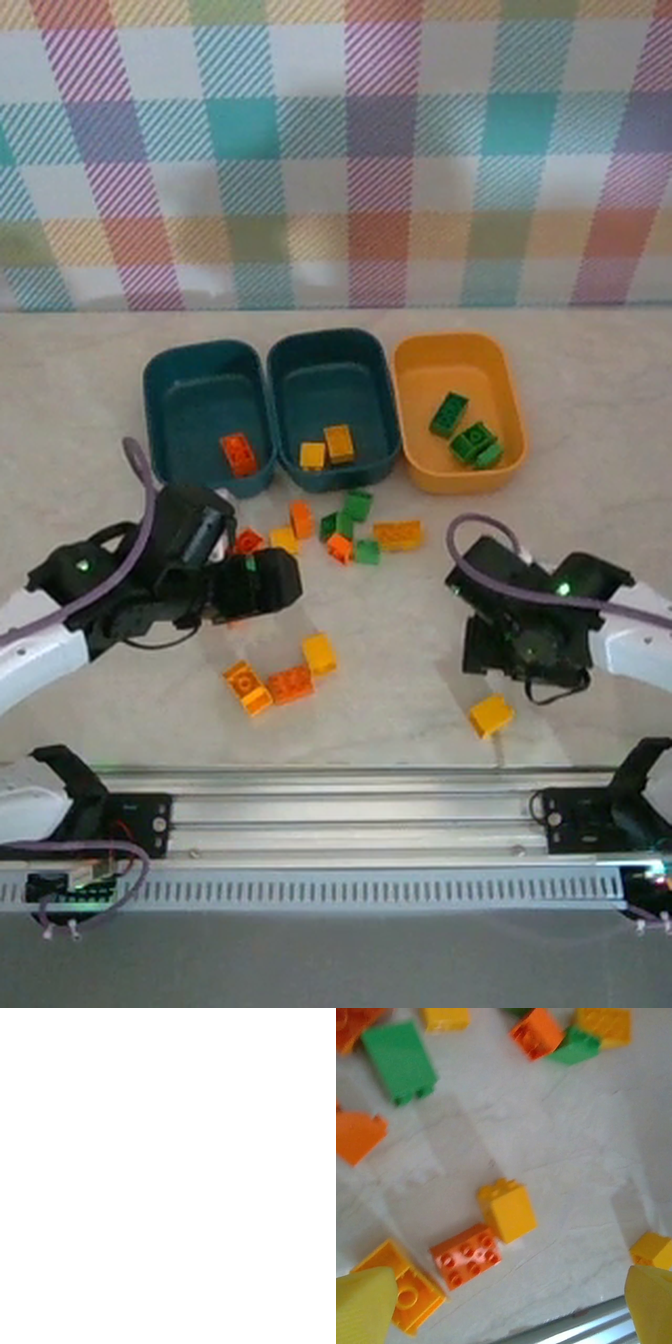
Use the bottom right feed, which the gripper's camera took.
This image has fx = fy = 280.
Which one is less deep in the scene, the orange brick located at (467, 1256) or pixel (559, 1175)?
The orange brick located at (467, 1256).
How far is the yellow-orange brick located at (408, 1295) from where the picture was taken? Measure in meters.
0.174 meters.
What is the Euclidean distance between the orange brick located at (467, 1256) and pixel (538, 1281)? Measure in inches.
3.8 inches.
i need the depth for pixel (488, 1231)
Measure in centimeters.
21.7 centimeters.
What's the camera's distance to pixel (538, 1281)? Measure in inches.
10.6 inches.
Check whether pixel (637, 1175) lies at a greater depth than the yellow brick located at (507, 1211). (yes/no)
Yes.
